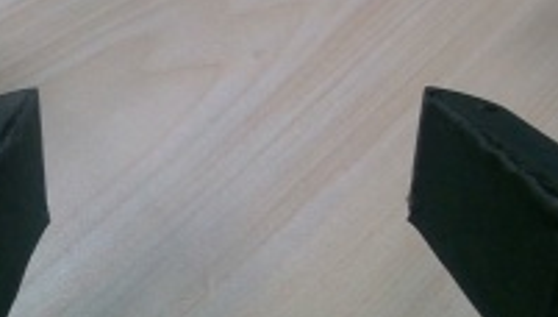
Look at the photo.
In this image, the depth of the spot at pixel 401,70 is roughly two hundred three millimetres.
The camera is separated from the spot at pixel 45,51 by one hundred seventy-one millimetres.
Looking through the camera, the spot at pixel 34,29 is about one hundred seventy-three millimetres away.
Looking through the camera, the spot at pixel 34,184 is about ninety-six millimetres away.
The camera's distance to the spot at pixel 220,240 comes out to one hundred sixty-one millimetres.
The spot at pixel 334,212 lies at a distance from the spot at pixel 12,159 of about one hundred six millimetres.
